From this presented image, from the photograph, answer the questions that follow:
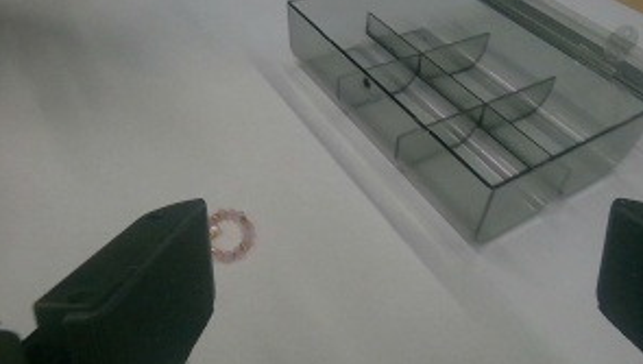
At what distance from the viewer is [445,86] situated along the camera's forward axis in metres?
0.305

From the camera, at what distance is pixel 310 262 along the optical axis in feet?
0.704

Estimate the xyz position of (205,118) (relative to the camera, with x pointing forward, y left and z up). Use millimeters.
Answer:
(283, 67, 37)

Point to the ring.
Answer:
(229, 232)

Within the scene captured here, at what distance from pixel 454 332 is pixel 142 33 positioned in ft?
0.955

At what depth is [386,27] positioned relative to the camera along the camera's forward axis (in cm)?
31.7

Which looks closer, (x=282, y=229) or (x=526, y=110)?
(x=282, y=229)

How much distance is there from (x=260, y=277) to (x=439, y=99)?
0.532ft

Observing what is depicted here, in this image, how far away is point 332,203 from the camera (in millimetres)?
240

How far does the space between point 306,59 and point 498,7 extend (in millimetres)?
129

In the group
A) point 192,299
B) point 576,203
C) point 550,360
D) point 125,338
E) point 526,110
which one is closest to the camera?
point 125,338

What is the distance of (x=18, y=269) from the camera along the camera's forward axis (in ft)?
0.685

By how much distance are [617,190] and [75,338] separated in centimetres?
27.4

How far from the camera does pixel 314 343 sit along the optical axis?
188 mm

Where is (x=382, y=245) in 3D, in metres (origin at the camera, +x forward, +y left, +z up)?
(0.222, -0.029, -0.030)

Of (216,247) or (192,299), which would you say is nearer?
(192,299)

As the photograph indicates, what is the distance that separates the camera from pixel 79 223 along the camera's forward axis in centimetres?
22.7

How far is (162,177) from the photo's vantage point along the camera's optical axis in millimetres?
249
